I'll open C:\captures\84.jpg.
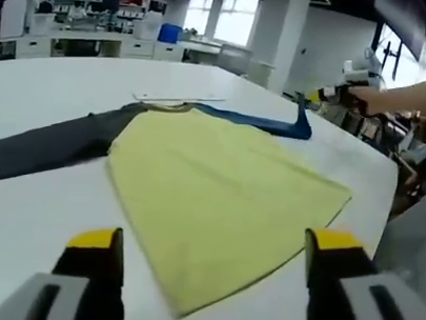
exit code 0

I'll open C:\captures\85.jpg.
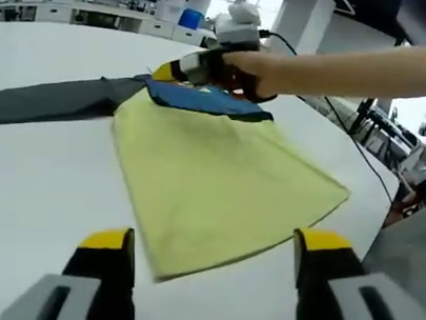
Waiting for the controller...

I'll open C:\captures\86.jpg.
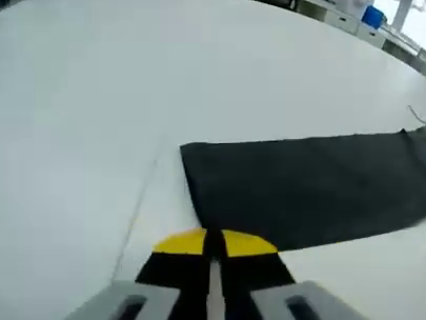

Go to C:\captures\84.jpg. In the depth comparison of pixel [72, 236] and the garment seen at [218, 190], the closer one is pixel [72, 236].
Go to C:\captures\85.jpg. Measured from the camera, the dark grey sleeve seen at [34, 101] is 245 mm away.
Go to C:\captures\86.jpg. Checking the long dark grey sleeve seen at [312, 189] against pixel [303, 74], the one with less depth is the long dark grey sleeve seen at [312, 189].
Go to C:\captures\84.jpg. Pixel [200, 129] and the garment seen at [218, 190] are 180 mm apart.
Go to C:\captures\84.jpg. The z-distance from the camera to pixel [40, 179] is 220 mm.
